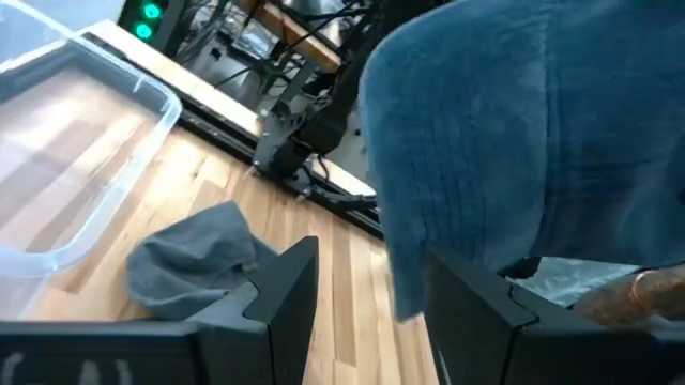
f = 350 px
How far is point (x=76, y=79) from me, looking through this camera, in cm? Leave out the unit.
51

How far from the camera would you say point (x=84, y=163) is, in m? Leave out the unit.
0.43

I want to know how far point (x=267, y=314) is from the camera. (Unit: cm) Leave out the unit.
6

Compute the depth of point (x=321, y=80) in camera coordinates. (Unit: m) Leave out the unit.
1.76

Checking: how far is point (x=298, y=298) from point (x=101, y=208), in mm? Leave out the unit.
246

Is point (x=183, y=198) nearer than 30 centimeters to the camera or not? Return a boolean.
false

